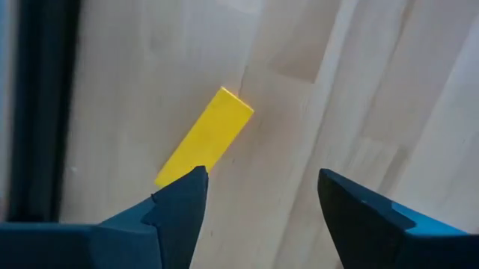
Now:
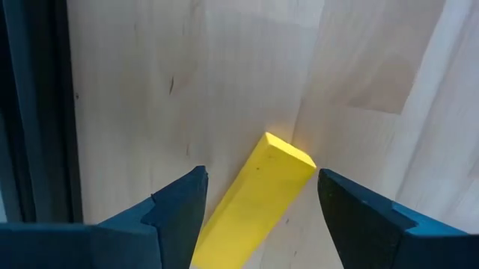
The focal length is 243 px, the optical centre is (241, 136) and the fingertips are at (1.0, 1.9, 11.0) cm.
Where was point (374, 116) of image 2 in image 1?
[296, 83]
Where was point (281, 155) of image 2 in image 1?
[232, 100]
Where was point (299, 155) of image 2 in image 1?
[243, 102]
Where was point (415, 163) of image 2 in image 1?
[325, 122]
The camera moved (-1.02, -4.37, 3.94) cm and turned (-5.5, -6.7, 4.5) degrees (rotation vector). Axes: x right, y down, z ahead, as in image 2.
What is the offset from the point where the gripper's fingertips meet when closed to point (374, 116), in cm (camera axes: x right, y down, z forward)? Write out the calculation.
Same point in image 1: (296, 83)
Lens distortion: small
Corrected for the turn = (296, 83) rotated by (5.5, 6.7, -4.5) degrees = (323, 50)
Shift in y = 50 - 116 = -66 px
Pixels from centre = 50 - 136 = -86 px
Depth = (focal length * move down - pixels from centre * move ahead) / shift = (243 * (-4.37) - (-86) * 3.94) / (-66) = (-1061.91 - (-338.84)) / (-66) = -723.07 / (-66) = 11.0 cm
Right of the camera = (x - centre x) * depth / focal length = (374 - 241) * 11.0 / 243 = 6.0 cm
Down from the camera = (y - centre y) * depth / focal length = (116 - 136) * 11.0 / 243 = -0.9 cm
From the fingertips = (right, down, depth) - fingertips = (6.0, -0.9, 11.0) - (1.0, 1.9, 11.0) = (5.0, -2.8, 0.0) cm
If I closed now, would that point be between the fingertips? no
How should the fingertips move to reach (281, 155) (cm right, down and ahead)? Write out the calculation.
Same point in image 1: (232, 100)
Lens distortion: small
Corrected for the turn = (232, 100) rotated by (5.5, 6.7, -4.5) degrees = (257, 75)
Shift in y = 75 - 155 = -80 px
Pixels from centre = 75 - 136 = -61 px
Depth = (focal length * move down - pixels from centre * move ahead) / shift = (243 * (-4.37) - (-61) * 3.94) / (-80) = (-1061.91 - (-240.34)) / (-80) = -821.57 / (-80) = 10.3 cm
Right of the camera = (x - centre x) * depth / focal length = (281 - 241) * 10.3 / 243 = 1.7 cm
Down from the camera = (y - centre y) * depth / focal length = (155 - 136) * 10.3 / 243 = 0.8 cm
From the fingertips = (right, down, depth) - fingertips = (1.7, 0.8, 10.3) - (1.0, 1.9, 11.0) = (0.7, -1.1, -0.7) cm
If I closed now, would that point be between the fingertips? maybe
